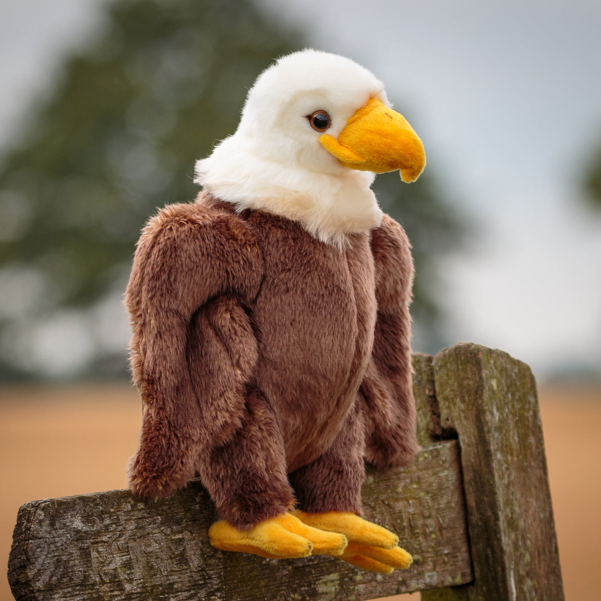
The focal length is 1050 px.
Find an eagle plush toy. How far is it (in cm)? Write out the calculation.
Pixel: (281, 320)
Opposite edges: (260, 555), (306, 50)
Span in the image = √((306 − 260)² + (555 − 50)²) = 507 px
True span ≈ 29.0 cm
Depth = focal length × true span ÷ span in the image = 1050 × 29.0 ÷ 507 = 60.1 cm
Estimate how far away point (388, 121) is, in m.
0.598
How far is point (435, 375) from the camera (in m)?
0.796
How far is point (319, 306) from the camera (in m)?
0.603
